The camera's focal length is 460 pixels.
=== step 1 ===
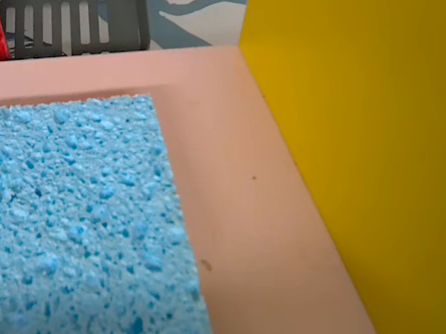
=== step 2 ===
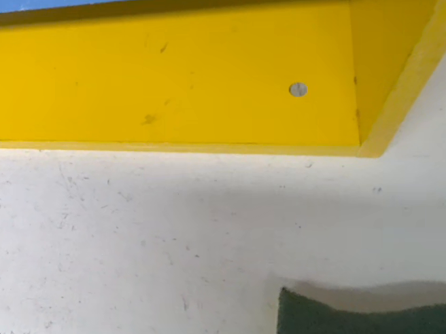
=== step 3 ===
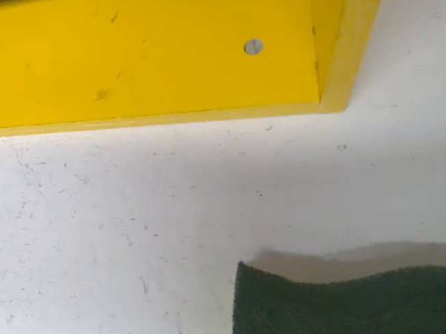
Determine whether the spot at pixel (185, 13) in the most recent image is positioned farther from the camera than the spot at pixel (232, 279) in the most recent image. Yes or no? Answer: yes
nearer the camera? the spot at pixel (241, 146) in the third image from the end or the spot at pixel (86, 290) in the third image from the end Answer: the spot at pixel (86, 290) in the third image from the end
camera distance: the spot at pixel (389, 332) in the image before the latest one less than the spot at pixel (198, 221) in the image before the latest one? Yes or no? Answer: yes
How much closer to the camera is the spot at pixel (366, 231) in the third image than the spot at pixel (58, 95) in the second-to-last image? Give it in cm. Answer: 5.9 cm
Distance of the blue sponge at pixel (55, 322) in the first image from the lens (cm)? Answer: 9.6 cm
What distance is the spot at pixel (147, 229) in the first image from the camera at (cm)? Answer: 11.9 cm
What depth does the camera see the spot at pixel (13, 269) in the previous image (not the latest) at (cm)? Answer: 27.4 cm
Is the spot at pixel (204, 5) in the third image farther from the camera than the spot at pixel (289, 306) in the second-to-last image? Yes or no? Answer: yes
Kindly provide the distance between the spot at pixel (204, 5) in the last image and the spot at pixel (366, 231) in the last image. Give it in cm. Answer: 14.6 cm
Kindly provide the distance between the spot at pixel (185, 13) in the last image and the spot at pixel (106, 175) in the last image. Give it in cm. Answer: 10.5 cm
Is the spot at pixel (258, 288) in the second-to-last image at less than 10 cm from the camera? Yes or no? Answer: no
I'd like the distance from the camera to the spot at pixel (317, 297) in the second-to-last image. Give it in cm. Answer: 27.5 cm
